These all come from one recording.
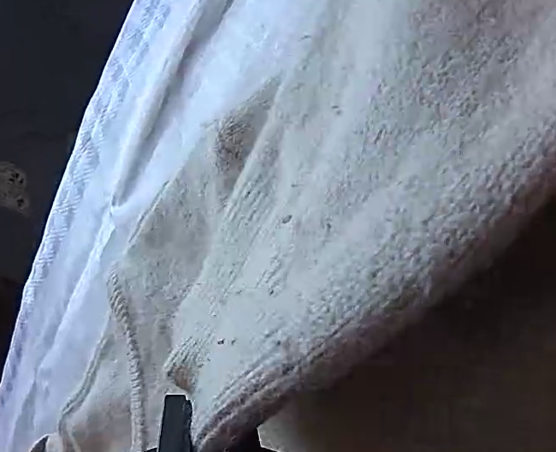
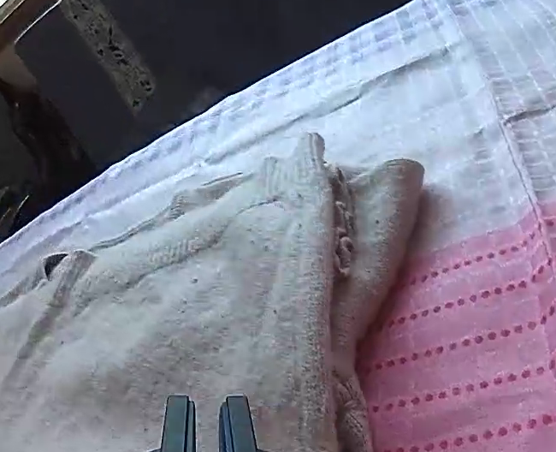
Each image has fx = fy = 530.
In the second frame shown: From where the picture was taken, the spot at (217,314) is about 10.0 in away.
